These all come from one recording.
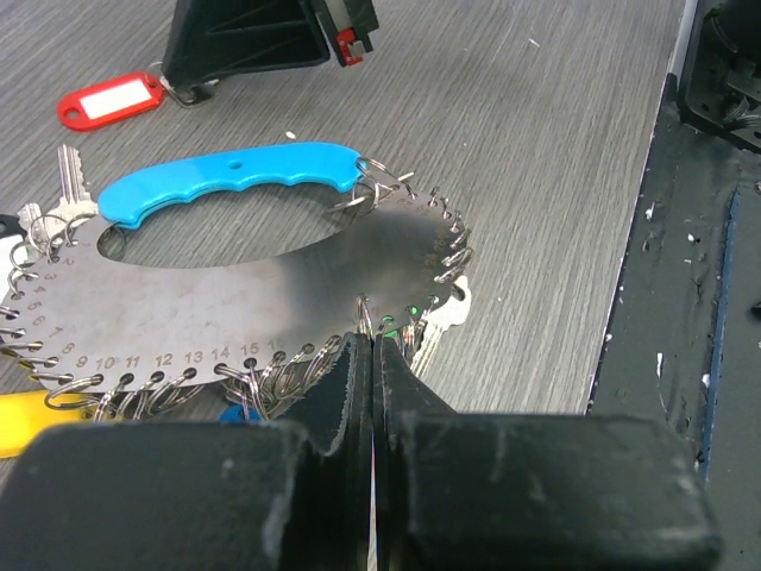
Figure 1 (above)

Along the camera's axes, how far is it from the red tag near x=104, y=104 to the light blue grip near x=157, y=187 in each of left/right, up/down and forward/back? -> right: 1.4 inches; down: 1.7 inches; back: 0.8 inches
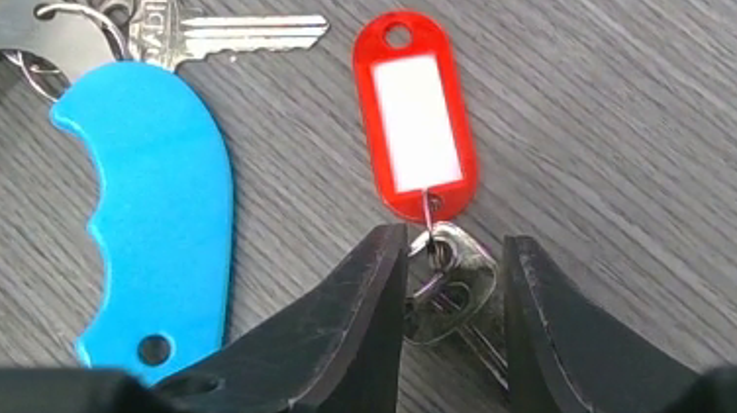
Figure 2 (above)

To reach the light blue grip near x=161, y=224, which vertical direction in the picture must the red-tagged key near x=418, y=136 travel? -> down
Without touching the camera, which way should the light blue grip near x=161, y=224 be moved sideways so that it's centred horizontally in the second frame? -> right
